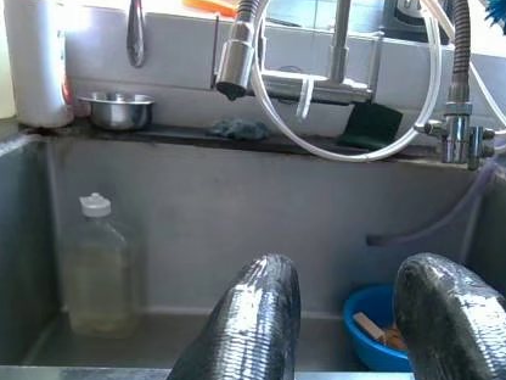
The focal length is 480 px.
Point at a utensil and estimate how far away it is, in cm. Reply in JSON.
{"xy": [117, 112], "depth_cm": 53.1}
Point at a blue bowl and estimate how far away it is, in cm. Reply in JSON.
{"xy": [374, 301], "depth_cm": 62.9}
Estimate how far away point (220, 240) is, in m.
0.602
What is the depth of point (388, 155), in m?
0.570
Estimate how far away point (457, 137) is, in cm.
42.3
